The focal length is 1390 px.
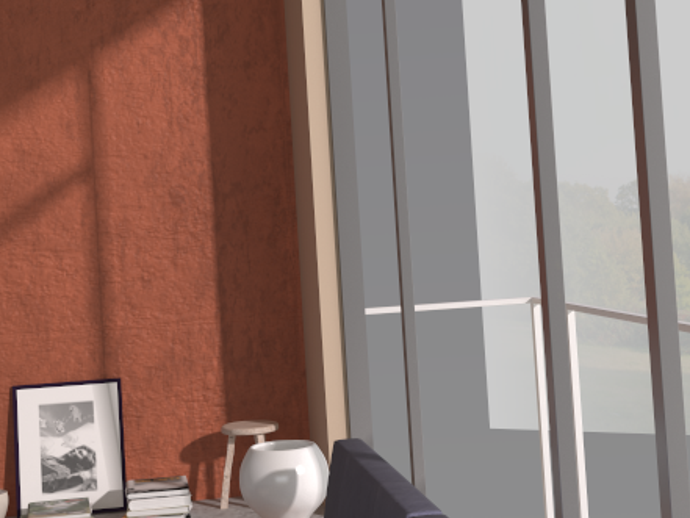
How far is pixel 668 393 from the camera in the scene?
7.92 feet

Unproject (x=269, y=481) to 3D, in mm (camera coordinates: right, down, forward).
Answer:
(-182, 532, 3386)

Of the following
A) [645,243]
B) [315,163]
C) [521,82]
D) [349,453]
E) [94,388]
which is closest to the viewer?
[645,243]

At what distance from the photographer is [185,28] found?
19.8 ft

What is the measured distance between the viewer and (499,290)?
77.6 feet

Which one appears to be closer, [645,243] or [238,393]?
[645,243]

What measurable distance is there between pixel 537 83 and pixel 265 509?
1.26m

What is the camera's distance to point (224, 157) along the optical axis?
6.06 m

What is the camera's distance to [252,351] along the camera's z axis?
610cm

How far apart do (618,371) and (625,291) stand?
1.29m

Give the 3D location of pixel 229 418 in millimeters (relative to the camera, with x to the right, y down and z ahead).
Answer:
(-505, 691, 6092)

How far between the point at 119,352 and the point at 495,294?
59.2ft

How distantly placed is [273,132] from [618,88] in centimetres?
1709

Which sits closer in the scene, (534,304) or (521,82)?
(534,304)

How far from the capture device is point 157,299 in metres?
6.03

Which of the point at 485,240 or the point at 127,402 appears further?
the point at 485,240

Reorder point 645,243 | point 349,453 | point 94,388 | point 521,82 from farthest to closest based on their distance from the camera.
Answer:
point 521,82 → point 94,388 → point 349,453 → point 645,243

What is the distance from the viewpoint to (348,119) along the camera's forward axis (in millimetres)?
5531

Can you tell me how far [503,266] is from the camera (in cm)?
2360

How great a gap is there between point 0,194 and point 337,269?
1.52 meters

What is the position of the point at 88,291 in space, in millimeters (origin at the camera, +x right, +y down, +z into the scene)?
(-1108, 141, 5983)

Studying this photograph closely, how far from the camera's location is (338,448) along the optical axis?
3.14m

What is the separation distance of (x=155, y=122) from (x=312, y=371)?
1272 millimetres
